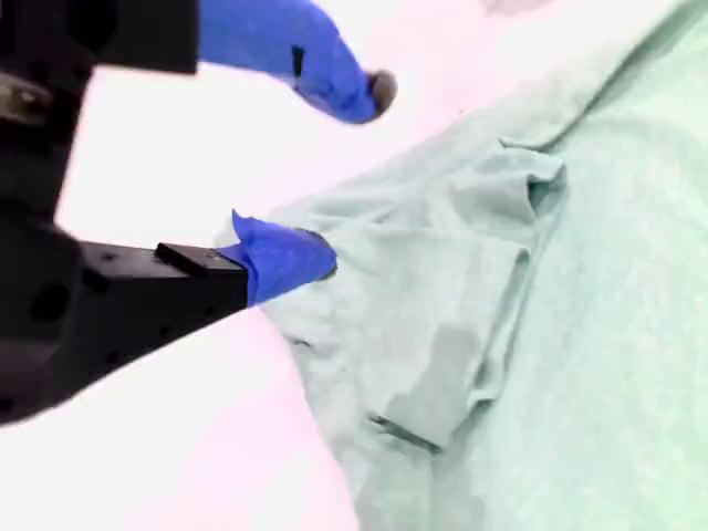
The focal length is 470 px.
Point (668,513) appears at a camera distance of 0.128 m.
